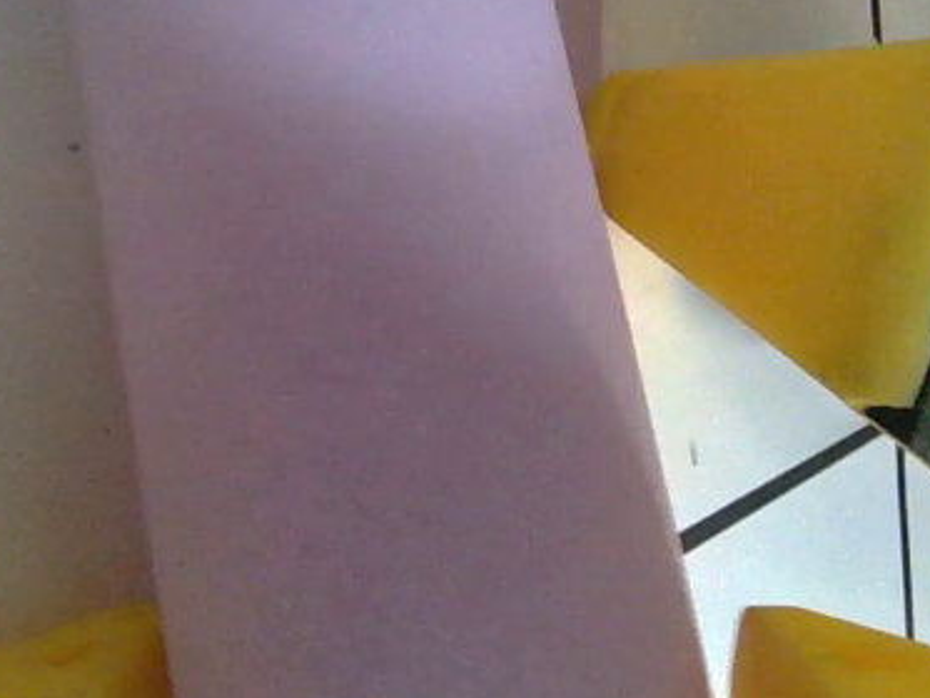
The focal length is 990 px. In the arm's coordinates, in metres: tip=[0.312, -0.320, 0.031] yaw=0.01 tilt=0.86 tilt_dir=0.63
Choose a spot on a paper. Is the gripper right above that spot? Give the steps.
Paper: pixel (437, 661)
Where the gripper would land: (456, 654)
Gap right in the picture ≈ -0.015 m
Gap up in the picture ≈ 0.007 m
Picture right, in the arm's axes = (cos(yaw), sin(yaw)) = (cos(0.01), sin(0.01)) = (1.000, 0.010)
Picture up, in the arm's axes = (-sin(yaw), cos(yaw)) = (-0.010, 1.000)
Move = gap right × picture right + gap up × picture up = -0.015 × (1.000, 0.010) + 0.007 × (-0.010, 1.000) = (-0.015, 0.007) m
New position = tip + move = (0.312, -0.320) + (-0.015, 0.007) = (0.297, -0.313) m
Length of the move = √((-0.015)² + 0.007²) = 0.017 m
Lined up (within 0.02 m)? 0.017 < 0.02, so yes
